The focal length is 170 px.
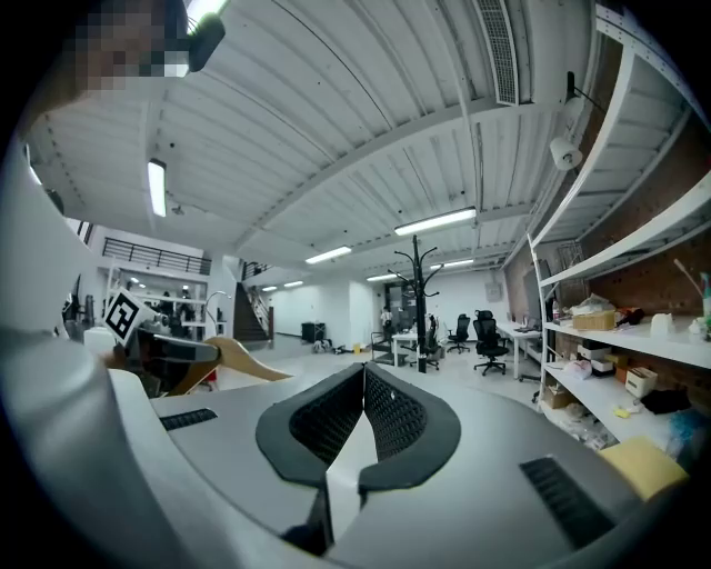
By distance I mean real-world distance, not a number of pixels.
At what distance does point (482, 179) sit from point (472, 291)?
415.2cm

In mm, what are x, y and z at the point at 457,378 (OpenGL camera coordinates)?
(1743, -1713, -2577)

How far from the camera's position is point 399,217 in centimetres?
279.2

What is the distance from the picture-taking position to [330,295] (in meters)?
5.555

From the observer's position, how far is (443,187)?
1976mm

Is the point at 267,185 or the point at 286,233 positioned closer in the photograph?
the point at 267,185

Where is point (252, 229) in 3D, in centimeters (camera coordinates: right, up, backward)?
(-208.8, 105.7, -281.9)

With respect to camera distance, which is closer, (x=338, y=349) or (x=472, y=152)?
(x=472, y=152)

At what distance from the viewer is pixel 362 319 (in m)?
5.488

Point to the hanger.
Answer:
[239,359]

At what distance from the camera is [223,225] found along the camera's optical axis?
2.636 metres

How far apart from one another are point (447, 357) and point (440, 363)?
2.089 feet

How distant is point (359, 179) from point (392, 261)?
3649 millimetres

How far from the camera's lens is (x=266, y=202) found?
87.83 inches

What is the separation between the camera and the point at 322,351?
16.962 feet

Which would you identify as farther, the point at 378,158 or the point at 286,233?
the point at 286,233

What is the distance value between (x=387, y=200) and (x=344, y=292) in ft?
11.409

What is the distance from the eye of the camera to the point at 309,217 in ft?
8.906
